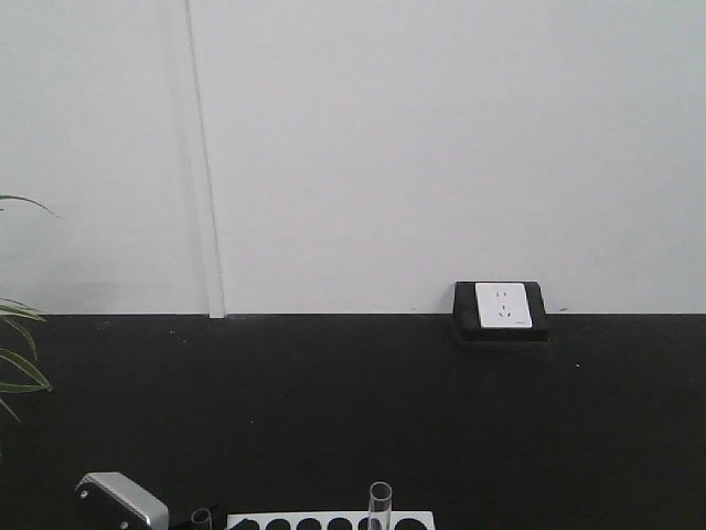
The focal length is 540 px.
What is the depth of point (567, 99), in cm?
85.1
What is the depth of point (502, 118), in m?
0.86
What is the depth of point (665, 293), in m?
0.99
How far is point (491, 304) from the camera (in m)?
0.93
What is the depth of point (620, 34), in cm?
80.8
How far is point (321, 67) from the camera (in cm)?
82.5
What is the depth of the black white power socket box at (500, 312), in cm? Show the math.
Real span ≈ 10.6 cm
Edges: (500, 282), (500, 341)
Apparent span = 341 − 282 = 59 px
Distance from the camera = focal length × real span / apparent span = 540 × 10.6 / 59 = 97.0 cm
